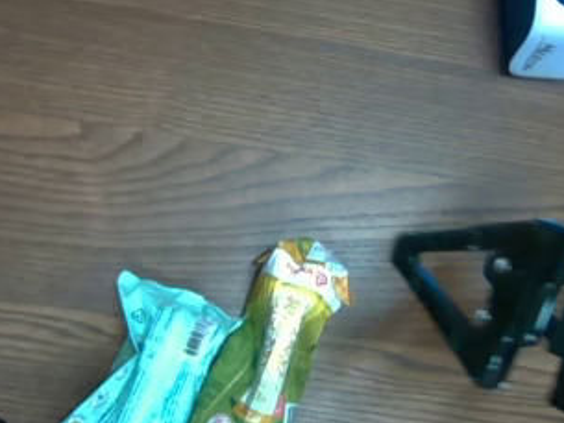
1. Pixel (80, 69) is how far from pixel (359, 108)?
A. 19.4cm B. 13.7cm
A
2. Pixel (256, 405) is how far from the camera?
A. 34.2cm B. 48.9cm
A
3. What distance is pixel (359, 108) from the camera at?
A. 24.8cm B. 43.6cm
B
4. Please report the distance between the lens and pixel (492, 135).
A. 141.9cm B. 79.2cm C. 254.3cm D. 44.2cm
D
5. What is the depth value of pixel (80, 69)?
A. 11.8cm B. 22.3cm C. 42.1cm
C
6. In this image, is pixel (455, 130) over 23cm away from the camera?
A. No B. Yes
B
